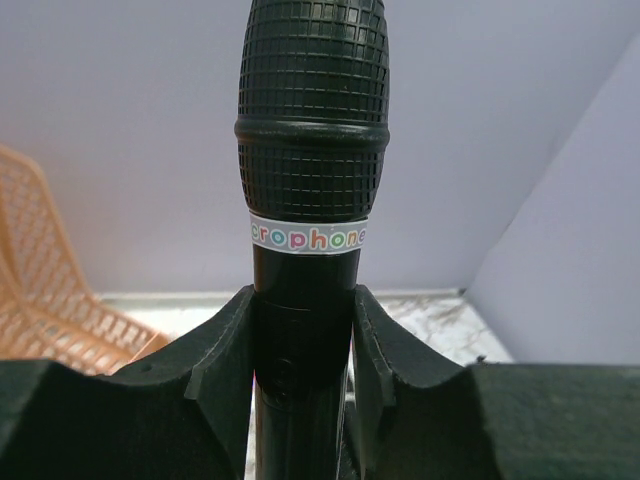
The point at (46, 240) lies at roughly fifty-two centimetres from the camera.
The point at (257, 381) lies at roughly thirteen centimetres from the camera.
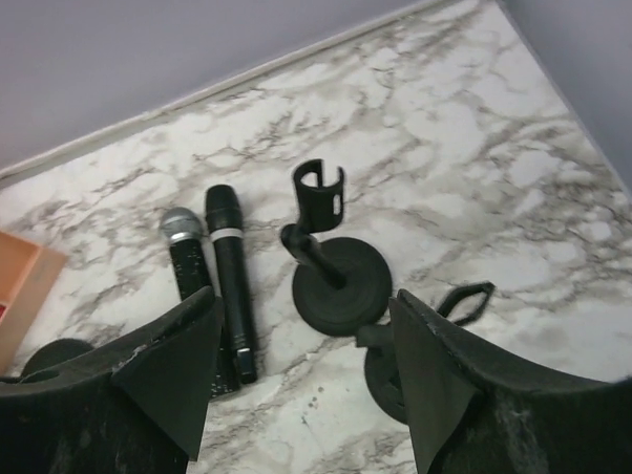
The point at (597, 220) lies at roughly forty-three centimetres from the camera.
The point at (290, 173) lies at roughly fifty-three centimetres from the camera.
